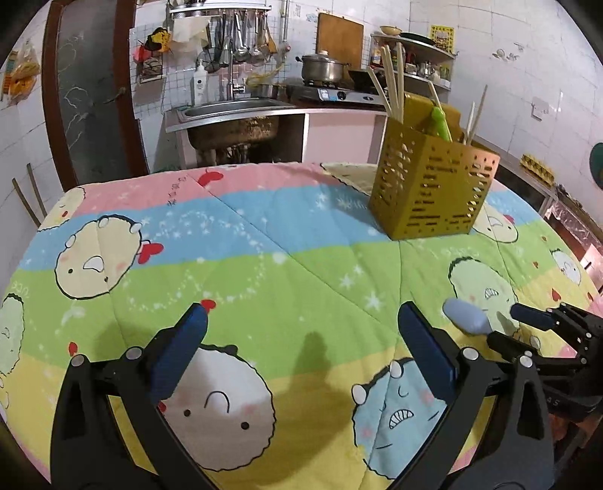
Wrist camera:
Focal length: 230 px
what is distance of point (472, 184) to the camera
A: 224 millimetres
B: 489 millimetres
A
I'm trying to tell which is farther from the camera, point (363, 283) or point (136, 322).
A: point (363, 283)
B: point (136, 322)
A
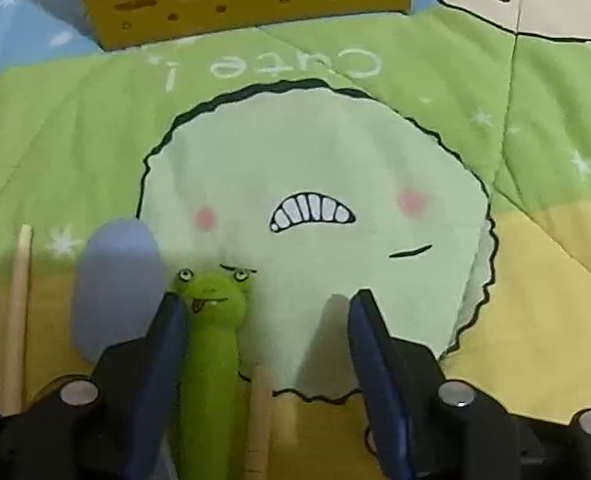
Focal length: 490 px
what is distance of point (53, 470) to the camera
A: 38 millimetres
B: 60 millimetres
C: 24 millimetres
B
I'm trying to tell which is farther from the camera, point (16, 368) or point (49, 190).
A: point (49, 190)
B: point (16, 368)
A
